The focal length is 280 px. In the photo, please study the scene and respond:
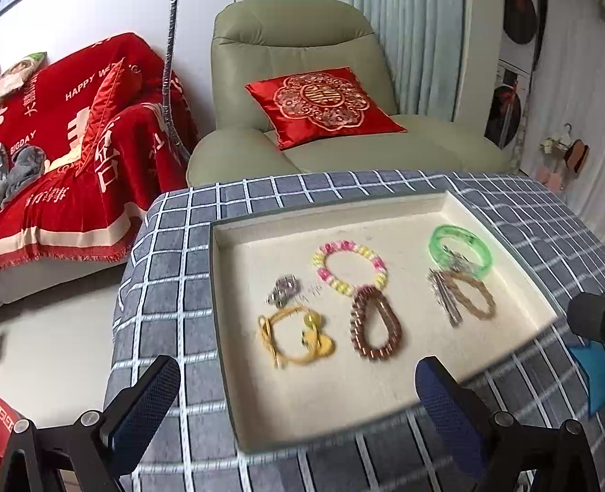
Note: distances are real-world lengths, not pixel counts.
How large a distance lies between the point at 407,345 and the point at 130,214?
2.527 ft

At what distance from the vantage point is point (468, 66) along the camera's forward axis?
0.90 meters

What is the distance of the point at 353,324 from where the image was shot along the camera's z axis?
0.658 ft

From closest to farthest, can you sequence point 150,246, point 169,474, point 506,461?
1. point 506,461
2. point 169,474
3. point 150,246

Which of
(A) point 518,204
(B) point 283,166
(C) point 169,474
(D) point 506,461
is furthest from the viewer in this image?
(B) point 283,166

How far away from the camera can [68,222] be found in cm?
64.6

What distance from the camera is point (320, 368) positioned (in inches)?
7.42

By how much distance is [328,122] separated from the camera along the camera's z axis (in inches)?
31.27

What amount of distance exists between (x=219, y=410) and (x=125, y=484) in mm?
95

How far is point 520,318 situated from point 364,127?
0.74m

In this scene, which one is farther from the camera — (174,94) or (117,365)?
(174,94)

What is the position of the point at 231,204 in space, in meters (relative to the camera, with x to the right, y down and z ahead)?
(-0.091, -0.054, 0.359)

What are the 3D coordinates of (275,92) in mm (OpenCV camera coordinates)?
(-88, -519, 859)

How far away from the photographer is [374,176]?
415 millimetres

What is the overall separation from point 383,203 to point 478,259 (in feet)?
0.42

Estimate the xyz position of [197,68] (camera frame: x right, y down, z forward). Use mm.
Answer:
(-523, -920, 1180)

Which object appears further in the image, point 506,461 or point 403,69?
point 403,69

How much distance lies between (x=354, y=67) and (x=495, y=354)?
1.20 metres

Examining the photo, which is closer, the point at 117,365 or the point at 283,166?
the point at 117,365

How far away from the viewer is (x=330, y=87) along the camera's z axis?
2.826ft

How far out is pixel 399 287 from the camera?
0.24 metres

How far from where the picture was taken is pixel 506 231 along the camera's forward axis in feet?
1.04

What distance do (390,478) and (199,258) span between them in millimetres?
257
